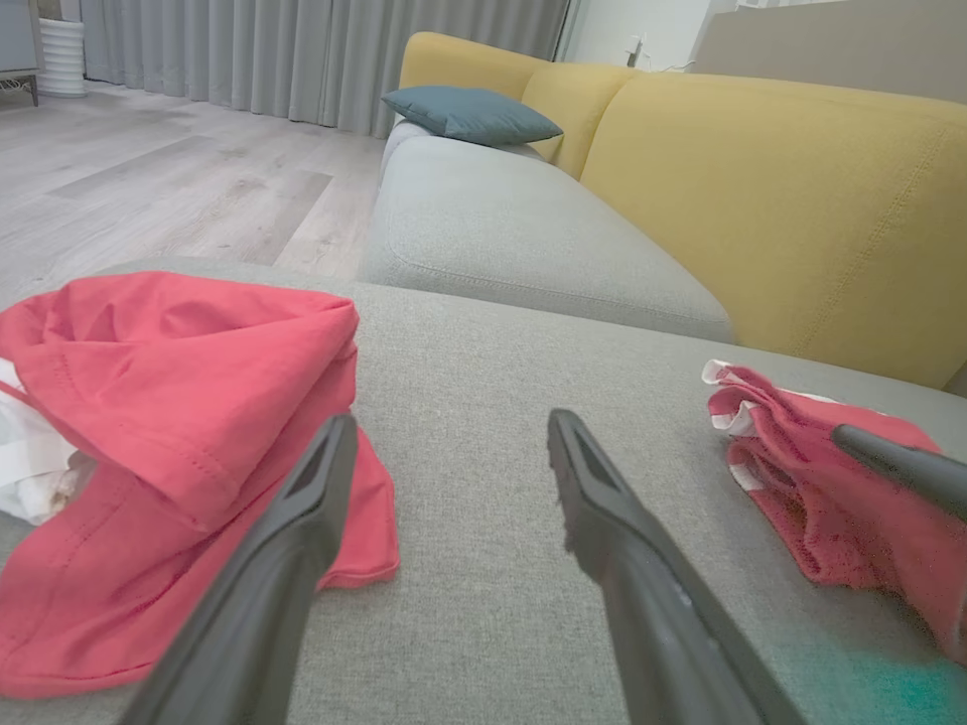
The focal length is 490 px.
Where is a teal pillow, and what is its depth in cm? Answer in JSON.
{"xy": [469, 114], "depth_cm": 156.3}
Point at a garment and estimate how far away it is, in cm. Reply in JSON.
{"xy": [187, 371], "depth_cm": 18.1}
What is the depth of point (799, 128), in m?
0.734
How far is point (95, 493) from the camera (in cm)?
17.2
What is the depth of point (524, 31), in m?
3.120
